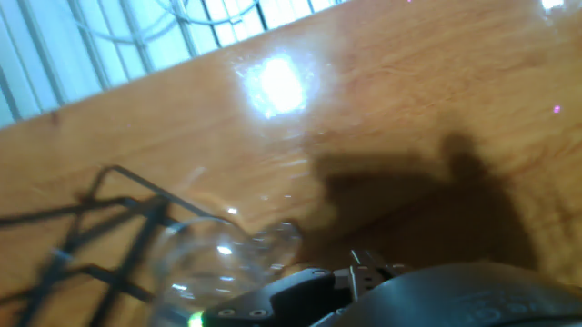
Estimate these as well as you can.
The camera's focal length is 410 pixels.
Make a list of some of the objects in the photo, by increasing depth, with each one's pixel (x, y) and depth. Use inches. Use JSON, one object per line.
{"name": "black wire rack", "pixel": [155, 209], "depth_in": 15.5}
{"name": "clear glass mug", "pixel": [198, 263], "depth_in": 15.7}

